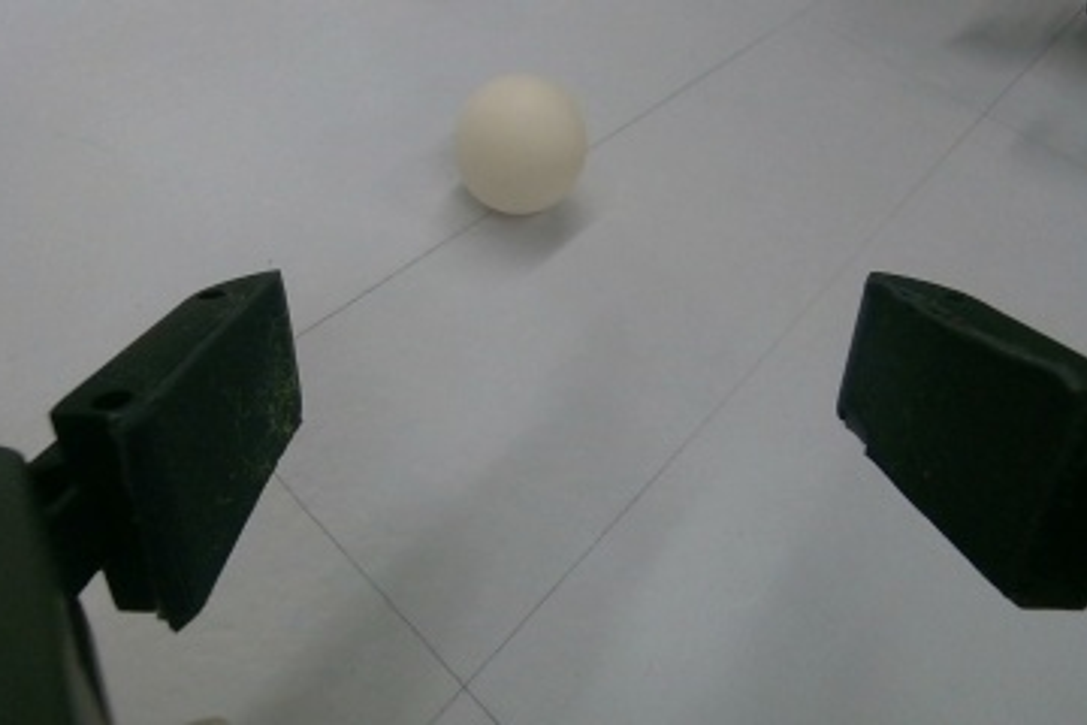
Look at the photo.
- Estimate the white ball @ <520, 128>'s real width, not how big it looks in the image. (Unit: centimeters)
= 3.7
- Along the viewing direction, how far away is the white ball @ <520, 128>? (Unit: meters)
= 0.179
